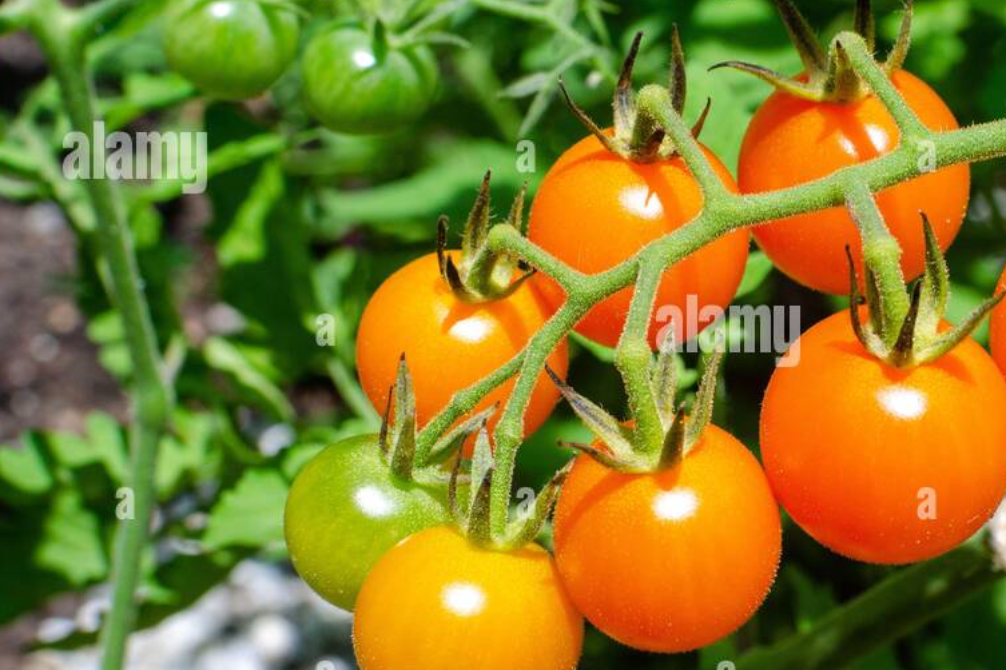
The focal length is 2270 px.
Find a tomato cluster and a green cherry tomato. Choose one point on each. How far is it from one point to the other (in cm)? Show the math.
Tomato cluster: pixel (691, 479), depth ≈ 22.5 cm
Green cherry tomato: pixel (352, 517), depth ≈ 24.0 cm
Offset in the image plane ≈ 3.6 cm
Depth offset = 24.0 - 22.5 = 1.5 cm
Total distance = √(offset in the image plane² + depth offset²) = √(3.6² + 1.5²) = 3.9 cm
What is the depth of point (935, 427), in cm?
22.0
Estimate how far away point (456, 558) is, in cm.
23.0
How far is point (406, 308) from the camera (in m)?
0.242
